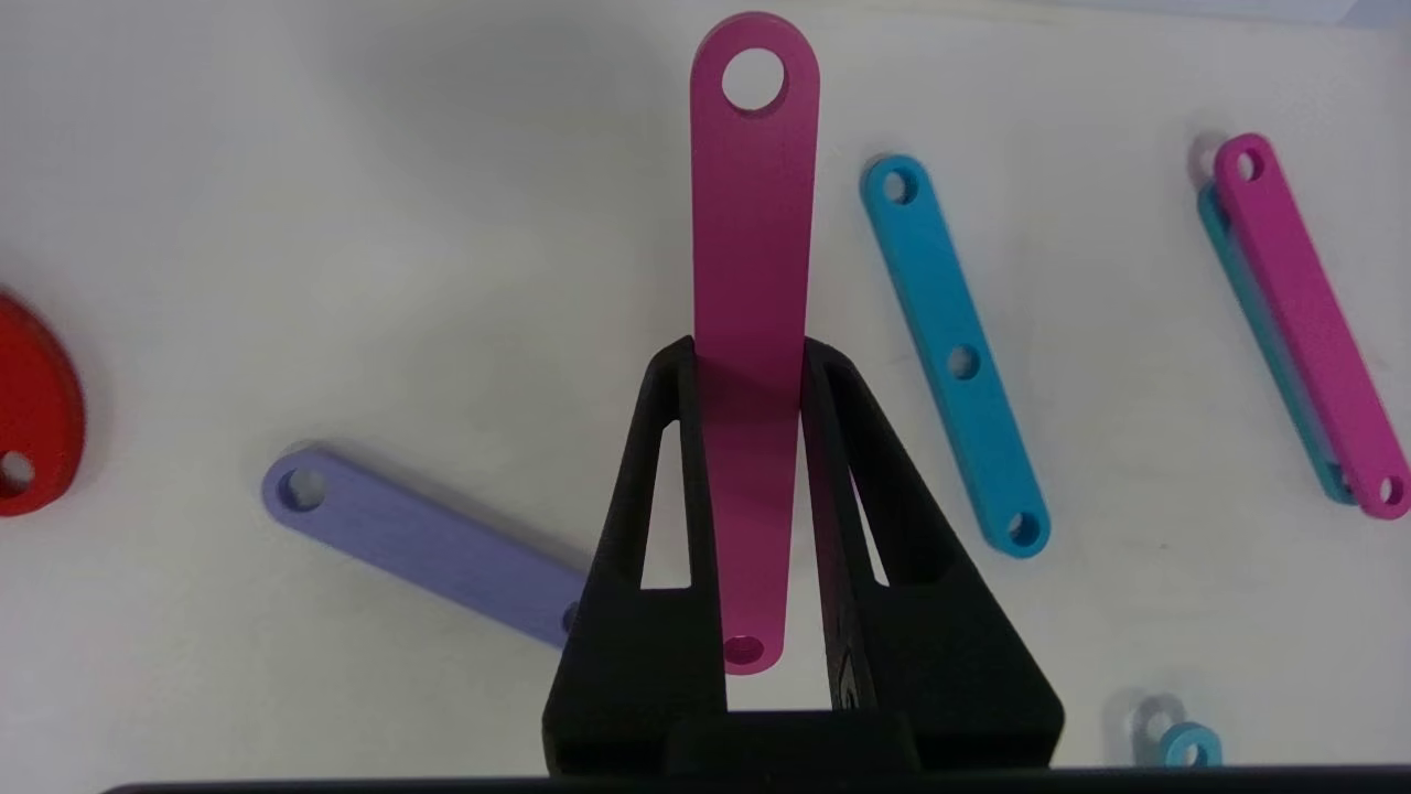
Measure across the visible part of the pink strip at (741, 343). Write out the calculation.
Actual size: about 1.8 cm
Edges: (695, 343), (804, 343)
Size in the image = 804 - 695 = 109 px
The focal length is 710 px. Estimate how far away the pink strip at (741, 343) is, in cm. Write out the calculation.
Depth = focal length * actual size / size in the image = 710 * 1.8 / 109 = 11.7 cm
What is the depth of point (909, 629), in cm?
7.6
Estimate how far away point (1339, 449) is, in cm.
21.9
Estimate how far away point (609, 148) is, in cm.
18.3
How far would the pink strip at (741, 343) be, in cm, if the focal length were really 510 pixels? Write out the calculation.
Depth = focal length * actual size / size in the image = 510 * 1.8 / 109 = 8.4 cm
